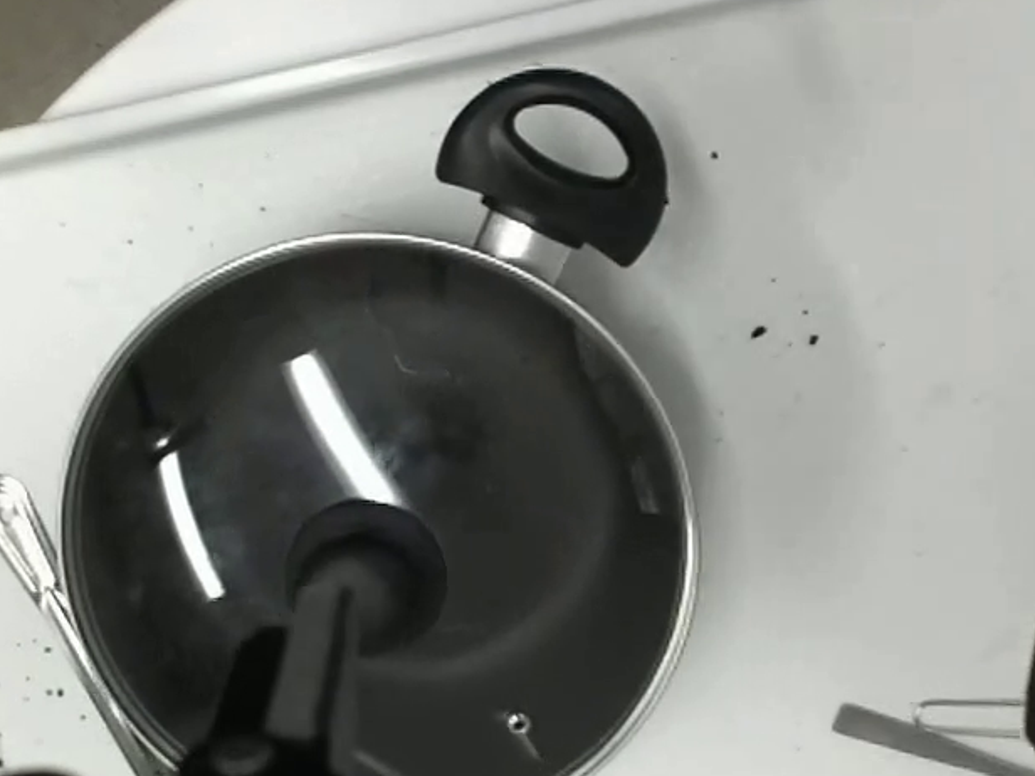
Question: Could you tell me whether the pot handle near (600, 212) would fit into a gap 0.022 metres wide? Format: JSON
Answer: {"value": false}

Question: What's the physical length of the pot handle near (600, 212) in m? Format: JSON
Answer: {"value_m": 0.078}

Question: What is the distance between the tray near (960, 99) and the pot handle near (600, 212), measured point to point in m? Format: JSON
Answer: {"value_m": 0.190}

